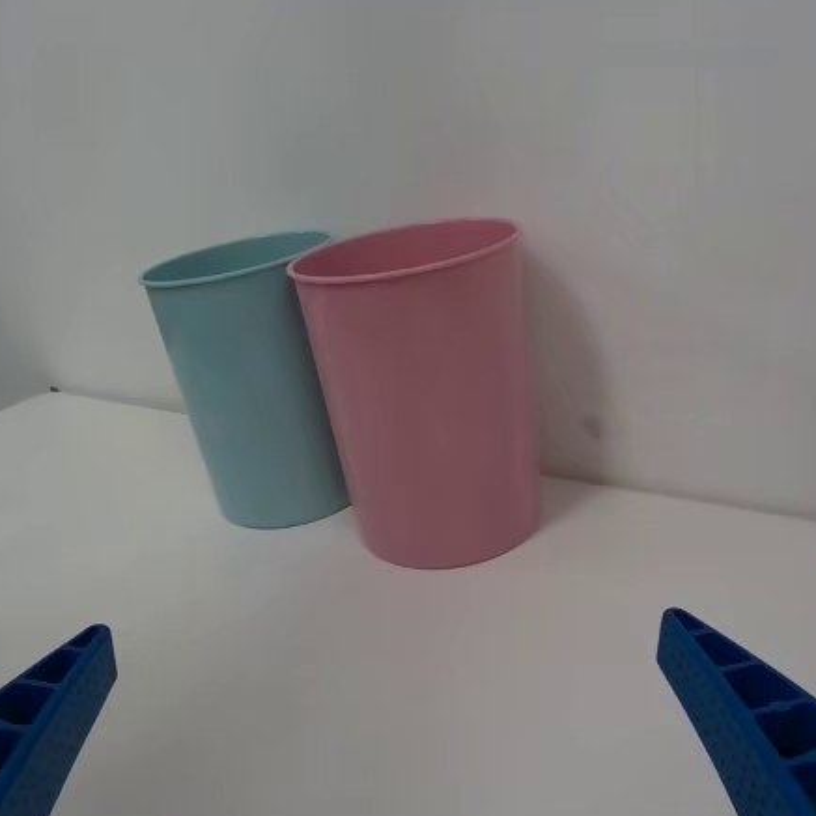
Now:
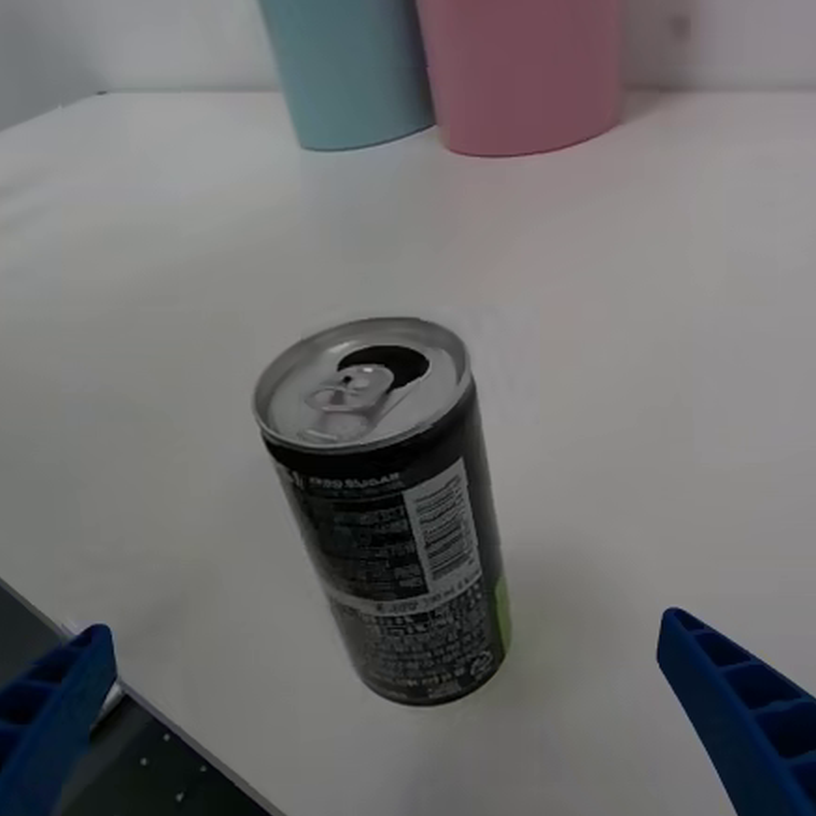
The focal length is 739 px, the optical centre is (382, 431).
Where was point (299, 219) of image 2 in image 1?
[203, 643]
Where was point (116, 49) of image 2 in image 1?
[69, 357]
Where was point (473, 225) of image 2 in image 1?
[377, 687]
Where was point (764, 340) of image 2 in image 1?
out of view
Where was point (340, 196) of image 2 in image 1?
[250, 610]
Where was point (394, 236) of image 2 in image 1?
[295, 693]
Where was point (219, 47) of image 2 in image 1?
[163, 372]
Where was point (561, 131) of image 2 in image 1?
[476, 548]
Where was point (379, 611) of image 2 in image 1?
out of view
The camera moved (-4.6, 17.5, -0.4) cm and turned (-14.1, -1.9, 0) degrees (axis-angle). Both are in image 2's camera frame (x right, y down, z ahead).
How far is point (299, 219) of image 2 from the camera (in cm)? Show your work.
Same point in image 1: (203, 643)
Lens distortion: small
Without the rotation = (203, 643) rotated by (14.1, 1.9, 0) degrees = (235, 455)
Disparity in y = 455 − 219 = 236 px
Pixels from centre = 455 − 431 = 24 px
Depth = (focal length × move down − pixels from centre × move ahead) / disparity = (739 × 17.5 − 24 × (-0.4)) / 236 = (12932.5 − (-9.6)) / 236 = 12942.1 / 236 = 54.8 cm
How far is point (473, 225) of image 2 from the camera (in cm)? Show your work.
Same point in image 1: (377, 687)
Lens distortion: small
Without the rotation = (377, 687) rotated by (14.1, 1.9, 0) degrees = (401, 496)
Disparity in y = 496 − 225 = 271 px
Pixels from centre = 496 − 431 = 65 px
Depth = (focal length × move down − pixels from centre × move ahead) / disparity = (739 × 17.5 − 65 × (-0.4)) / 271 = (12932.5 − (-26)) / 271 = 12958.5 / 271 = 47.8 cm
